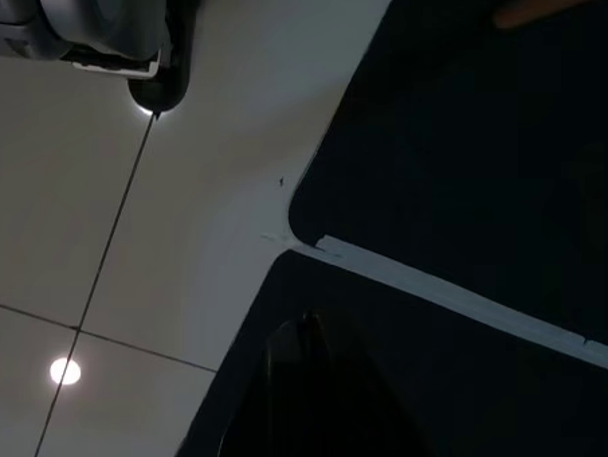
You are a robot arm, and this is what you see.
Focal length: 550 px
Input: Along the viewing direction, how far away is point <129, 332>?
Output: 26.4in.
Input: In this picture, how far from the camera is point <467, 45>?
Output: 22.4in.
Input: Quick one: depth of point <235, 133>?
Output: 22.9in.
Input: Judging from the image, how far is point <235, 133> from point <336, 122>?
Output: 4.3in.
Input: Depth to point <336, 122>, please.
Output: 23.1in.
